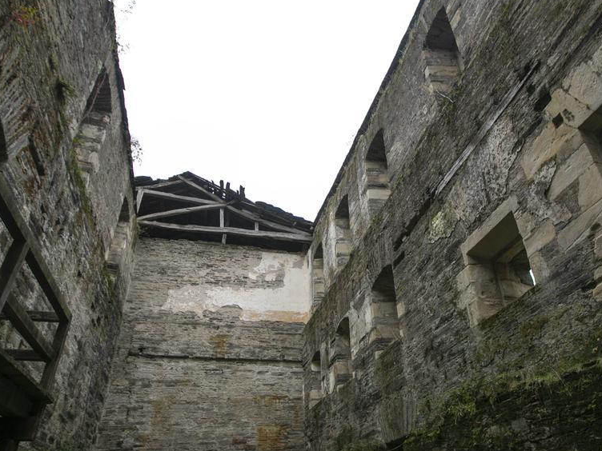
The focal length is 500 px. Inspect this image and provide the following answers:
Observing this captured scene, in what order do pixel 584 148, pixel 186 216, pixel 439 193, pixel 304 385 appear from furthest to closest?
1. pixel 186 216
2. pixel 304 385
3. pixel 439 193
4. pixel 584 148

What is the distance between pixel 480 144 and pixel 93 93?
6318mm

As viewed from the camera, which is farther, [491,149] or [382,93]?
[382,93]

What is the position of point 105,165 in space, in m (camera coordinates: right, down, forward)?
(-3.36, -1.06, 8.96)

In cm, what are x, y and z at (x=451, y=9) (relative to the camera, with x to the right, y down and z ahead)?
(190, -273, 605)

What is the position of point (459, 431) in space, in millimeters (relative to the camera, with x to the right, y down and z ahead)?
(1431, 1848, 4380)

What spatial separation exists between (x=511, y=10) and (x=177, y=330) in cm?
940

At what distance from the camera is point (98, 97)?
8.56 m

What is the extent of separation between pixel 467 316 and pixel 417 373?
1136 mm

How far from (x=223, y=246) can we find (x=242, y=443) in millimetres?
4859

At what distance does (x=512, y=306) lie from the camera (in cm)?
408

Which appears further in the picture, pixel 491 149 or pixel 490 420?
pixel 491 149

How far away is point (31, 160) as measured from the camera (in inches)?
221

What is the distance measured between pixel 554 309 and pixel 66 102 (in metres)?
6.02

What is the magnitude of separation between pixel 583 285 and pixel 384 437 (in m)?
3.71

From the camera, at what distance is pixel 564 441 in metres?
3.20

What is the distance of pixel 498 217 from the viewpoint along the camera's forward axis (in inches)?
174

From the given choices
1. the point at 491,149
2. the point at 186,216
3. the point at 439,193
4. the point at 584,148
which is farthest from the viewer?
the point at 186,216

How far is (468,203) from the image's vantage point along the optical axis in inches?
195

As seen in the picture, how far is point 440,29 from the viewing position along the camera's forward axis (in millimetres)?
6660

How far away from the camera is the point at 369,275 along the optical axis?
24.6 feet

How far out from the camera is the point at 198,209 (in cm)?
1380

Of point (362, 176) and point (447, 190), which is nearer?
point (447, 190)
